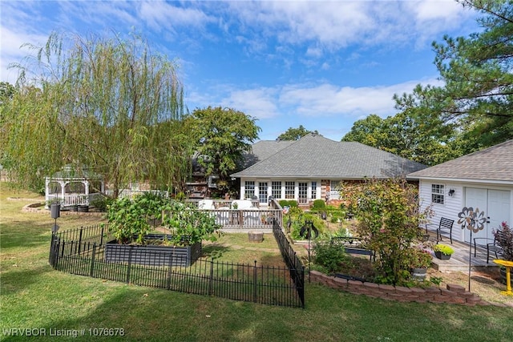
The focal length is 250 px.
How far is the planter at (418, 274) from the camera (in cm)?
549.6
